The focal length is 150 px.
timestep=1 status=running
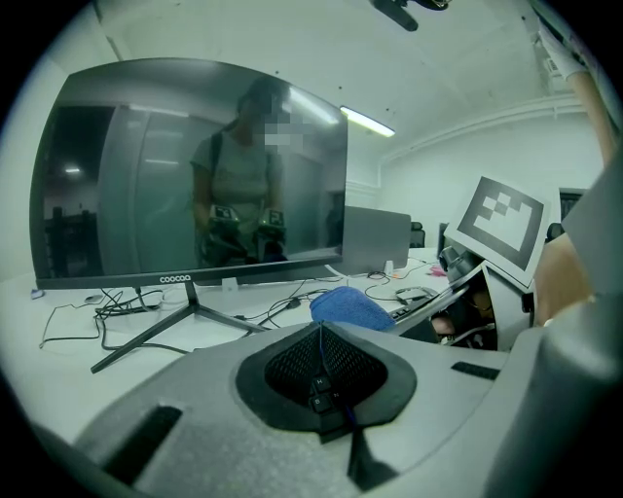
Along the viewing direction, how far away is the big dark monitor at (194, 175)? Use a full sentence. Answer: The big dark monitor at (194, 175) has a depth from the camera of 158 mm.
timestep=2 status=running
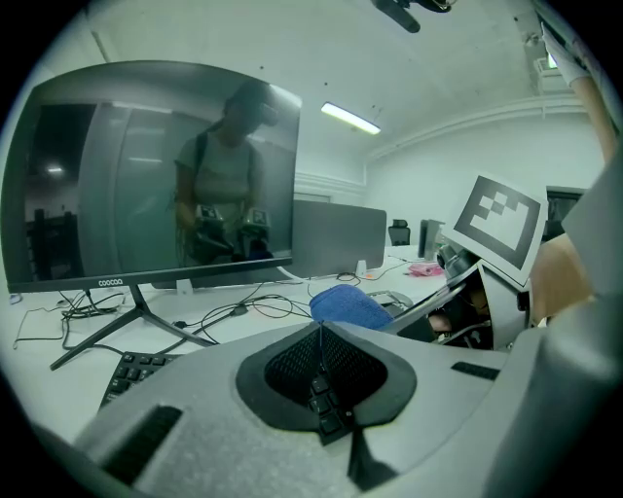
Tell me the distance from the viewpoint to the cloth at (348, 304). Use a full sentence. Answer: The depth of the cloth at (348, 304) is 162 mm.
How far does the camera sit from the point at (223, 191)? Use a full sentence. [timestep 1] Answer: From where the picture was taken, the point at (223, 191) is about 185 mm away.
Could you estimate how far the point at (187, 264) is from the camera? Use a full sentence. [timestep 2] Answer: The range from the camera to the point at (187, 264) is 175 mm.
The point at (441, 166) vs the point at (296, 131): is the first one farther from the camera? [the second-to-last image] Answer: Yes
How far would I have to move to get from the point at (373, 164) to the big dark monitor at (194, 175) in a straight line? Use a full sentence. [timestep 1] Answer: Taking depth into account, the point at (373, 164) and the big dark monitor at (194, 175) are 4104 mm apart.
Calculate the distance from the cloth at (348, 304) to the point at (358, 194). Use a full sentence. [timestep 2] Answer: Between the cloth at (348, 304) and the point at (358, 194), the distance is 4142 mm.
